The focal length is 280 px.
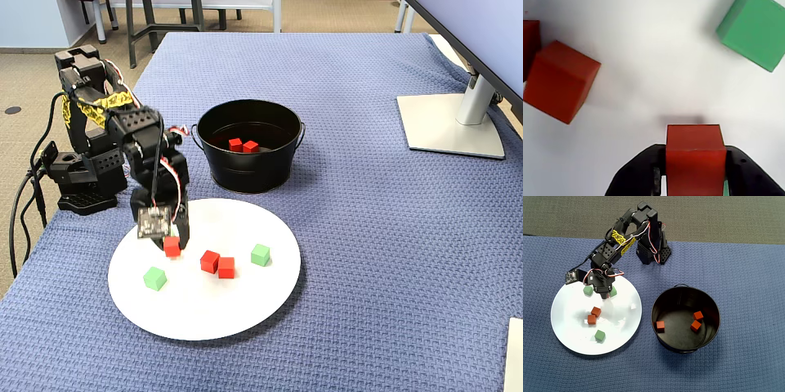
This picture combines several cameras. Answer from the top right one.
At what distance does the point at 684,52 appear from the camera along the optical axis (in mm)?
108

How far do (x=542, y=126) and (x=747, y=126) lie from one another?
0.101m

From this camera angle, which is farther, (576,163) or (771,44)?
(576,163)

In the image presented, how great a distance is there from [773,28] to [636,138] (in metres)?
0.076

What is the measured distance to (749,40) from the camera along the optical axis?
0.085 metres

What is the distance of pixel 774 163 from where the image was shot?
121 millimetres

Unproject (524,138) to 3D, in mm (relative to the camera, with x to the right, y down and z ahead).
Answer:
(-73, 22, 135)

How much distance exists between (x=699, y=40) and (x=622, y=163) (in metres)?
0.069

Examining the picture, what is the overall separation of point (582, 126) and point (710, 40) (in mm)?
70

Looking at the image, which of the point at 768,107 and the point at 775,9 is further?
the point at 768,107

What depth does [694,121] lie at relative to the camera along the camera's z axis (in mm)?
118

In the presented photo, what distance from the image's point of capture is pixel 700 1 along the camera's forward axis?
0.328ft

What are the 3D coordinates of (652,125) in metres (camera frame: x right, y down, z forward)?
(-0.001, 0.012, 0.121)

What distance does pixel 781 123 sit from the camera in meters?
0.114

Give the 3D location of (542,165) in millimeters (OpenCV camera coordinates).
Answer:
(-65, 38, 139)

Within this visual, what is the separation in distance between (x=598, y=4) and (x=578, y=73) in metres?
0.030

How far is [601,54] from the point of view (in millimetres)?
113

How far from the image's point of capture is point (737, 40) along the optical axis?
86mm

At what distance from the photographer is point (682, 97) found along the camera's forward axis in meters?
0.115

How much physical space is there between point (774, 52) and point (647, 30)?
0.049m
